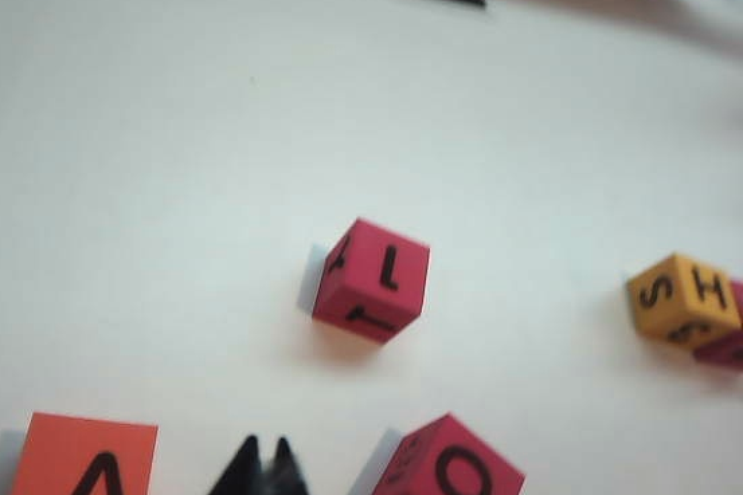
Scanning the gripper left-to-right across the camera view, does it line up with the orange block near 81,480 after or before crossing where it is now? before
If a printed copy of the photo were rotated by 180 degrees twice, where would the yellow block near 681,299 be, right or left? right
